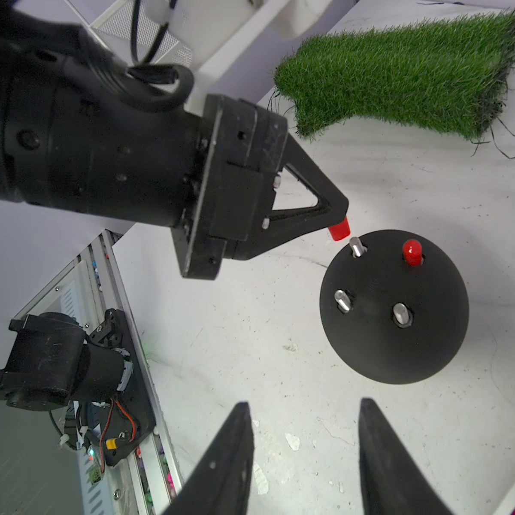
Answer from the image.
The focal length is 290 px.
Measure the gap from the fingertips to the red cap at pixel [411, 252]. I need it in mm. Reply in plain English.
131 mm in a straight line.

